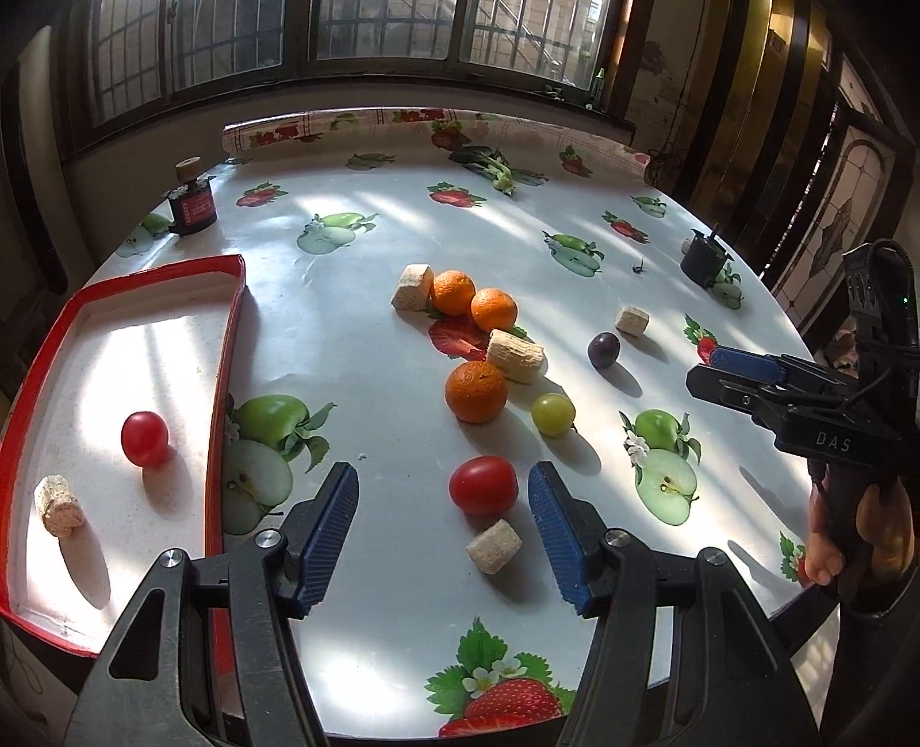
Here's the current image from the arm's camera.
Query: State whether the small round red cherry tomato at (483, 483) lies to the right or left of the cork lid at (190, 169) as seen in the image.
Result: right
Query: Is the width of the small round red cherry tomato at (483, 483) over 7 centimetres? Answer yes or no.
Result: no
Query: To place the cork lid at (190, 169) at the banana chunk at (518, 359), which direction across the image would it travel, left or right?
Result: right
